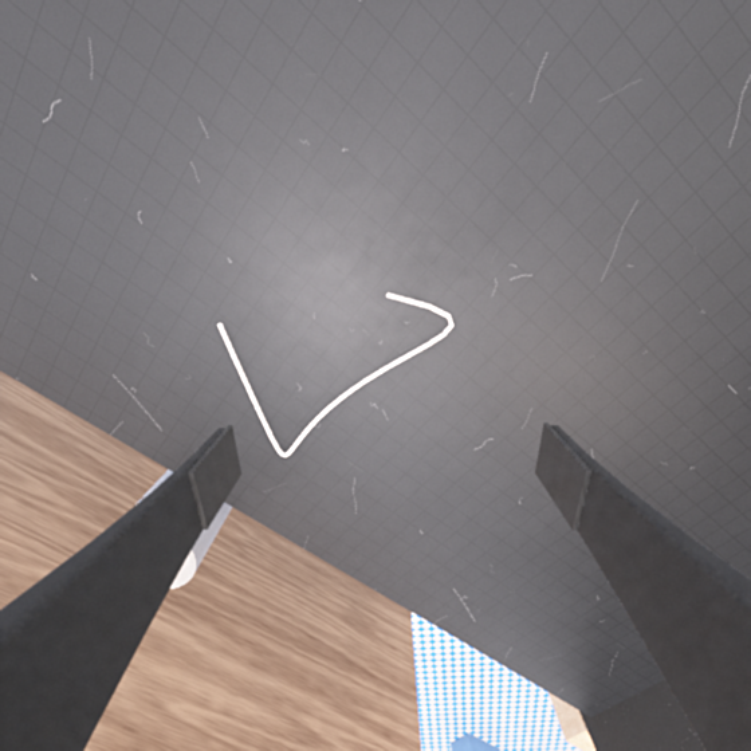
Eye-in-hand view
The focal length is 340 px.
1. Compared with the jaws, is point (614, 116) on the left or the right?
right
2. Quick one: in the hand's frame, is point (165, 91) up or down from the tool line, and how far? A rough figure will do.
14 cm up
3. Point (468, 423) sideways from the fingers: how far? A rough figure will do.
7 cm right
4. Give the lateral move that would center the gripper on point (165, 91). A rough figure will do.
14 cm left
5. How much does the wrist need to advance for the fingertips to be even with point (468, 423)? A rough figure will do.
17 cm
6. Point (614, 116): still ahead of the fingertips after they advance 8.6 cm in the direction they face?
yes
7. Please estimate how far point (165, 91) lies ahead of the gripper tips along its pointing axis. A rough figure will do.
17 cm
